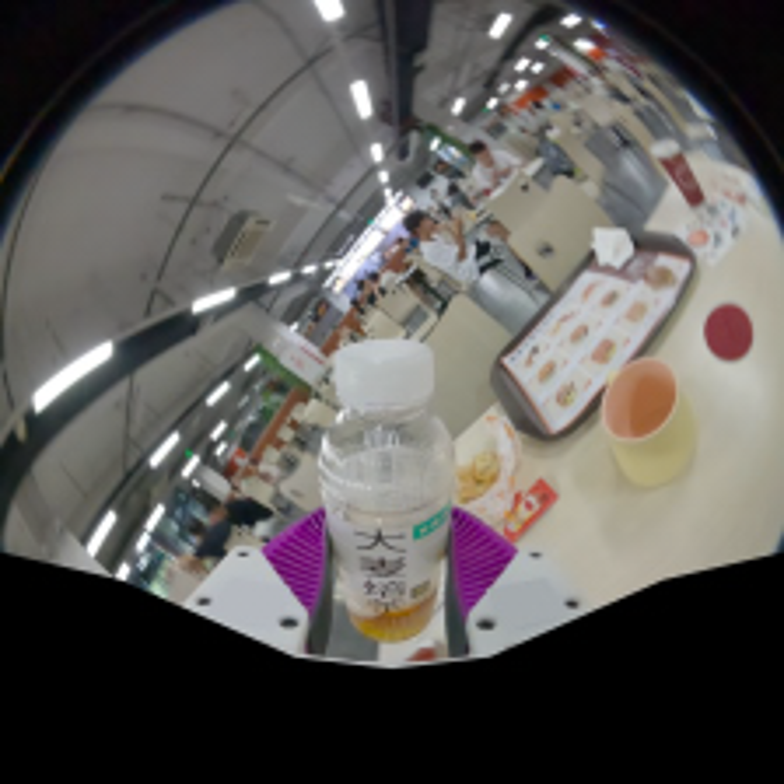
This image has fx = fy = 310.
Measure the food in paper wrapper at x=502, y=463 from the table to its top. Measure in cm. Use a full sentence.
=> As it sits, the food in paper wrapper at x=502, y=463 is 5.9cm tall.
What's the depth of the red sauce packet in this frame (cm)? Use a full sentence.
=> Along the camera's viewing axis, the red sauce packet is 33.0cm out.
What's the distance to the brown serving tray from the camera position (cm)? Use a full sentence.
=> The camera sees the brown serving tray at a depth of 46.5cm.
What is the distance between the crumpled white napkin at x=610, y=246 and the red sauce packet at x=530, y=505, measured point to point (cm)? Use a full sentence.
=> The real-world distance between the crumpled white napkin at x=610, y=246 and the red sauce packet at x=530, y=505 is approximately 48.9cm.
